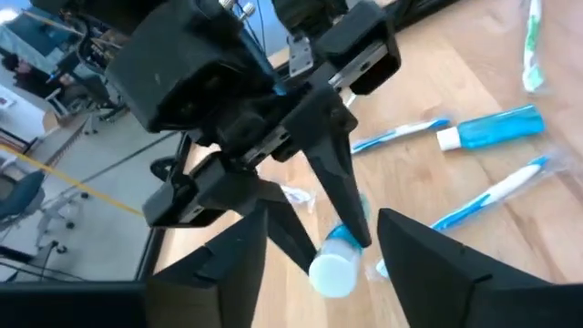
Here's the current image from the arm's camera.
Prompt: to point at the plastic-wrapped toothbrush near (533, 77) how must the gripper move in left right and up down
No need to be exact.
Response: 0.25 m right, 0.04 m up

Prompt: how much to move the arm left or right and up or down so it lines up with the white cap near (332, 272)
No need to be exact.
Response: 0.01 m right, 0.04 m down

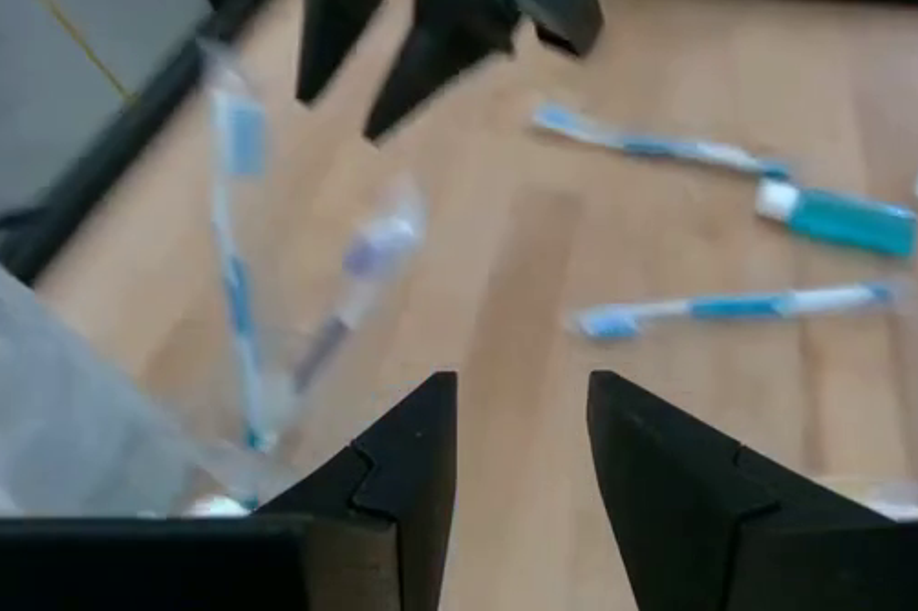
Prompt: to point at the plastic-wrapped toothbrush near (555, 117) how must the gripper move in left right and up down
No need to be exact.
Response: 0.06 m right, 0.02 m up

